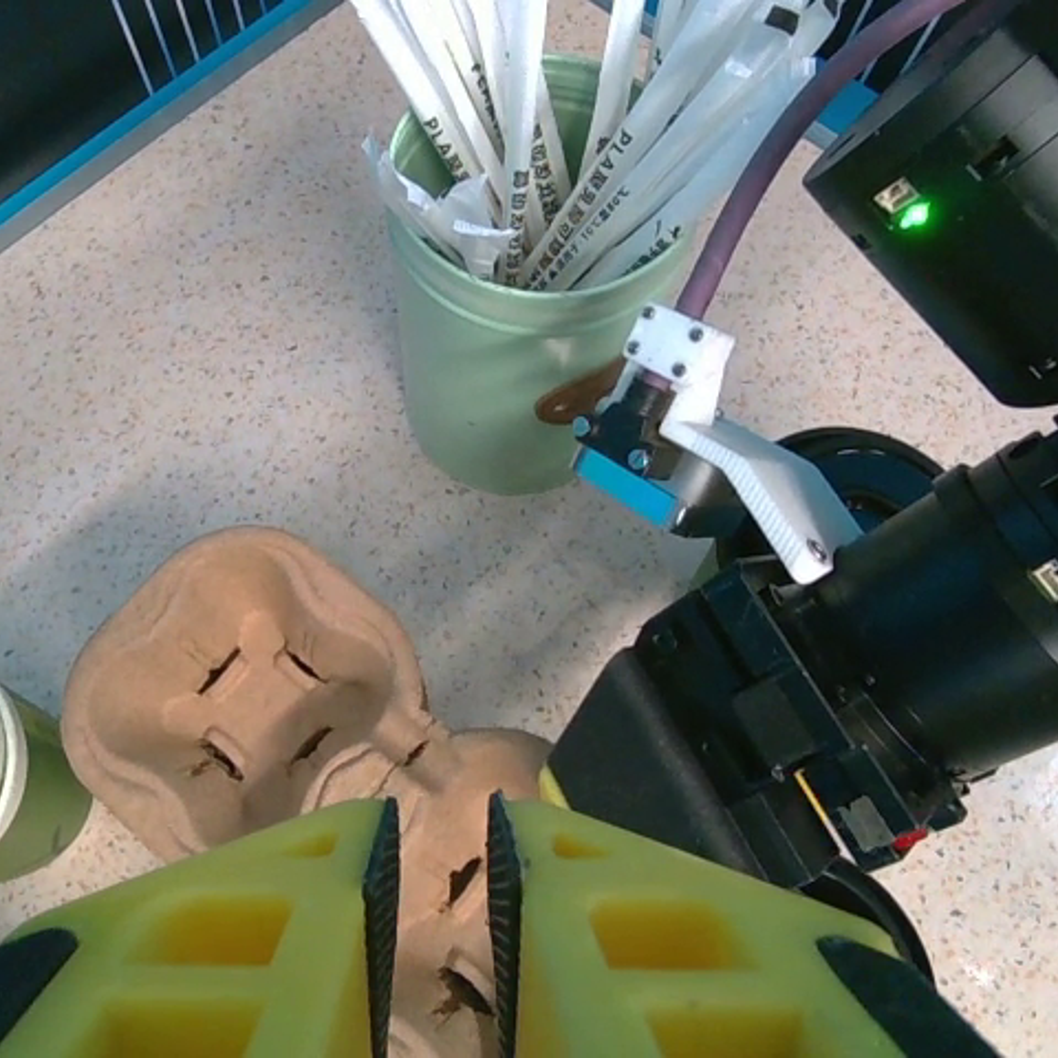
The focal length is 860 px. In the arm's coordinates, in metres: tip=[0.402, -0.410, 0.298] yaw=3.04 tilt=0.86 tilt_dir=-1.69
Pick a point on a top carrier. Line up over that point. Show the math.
Top carrier: pixel (256, 695)
Going straight down, the gripper lands at: (435, 869)
Gap right in the picture ≈ -0.066 m
Gap up in the picture ≈ 0.061 m
Picture right, in the arm's axes = (cos(yaw), sin(yaw)) = (cos(3.04), sin(3.04)) = (-0.995, 0.101)
Picture up, in the arm's axes = (-sin(yaw), cos(yaw)) = (-0.101, -0.995)
Move = gap right × picture right + gap up × picture up = -0.066 × (-0.995, 0.101) + 0.061 × (-0.101, -0.995) = (0.060, -0.067) m
Target = tip + move = (0.402, -0.410) + (0.060, -0.067) = (0.462, -0.477) m
Length of the move = √(0.060² + (-0.067)²) = 0.090 m
Lined up before moving (within 0.02 m)? 0.090 ≥ 0.02, so no
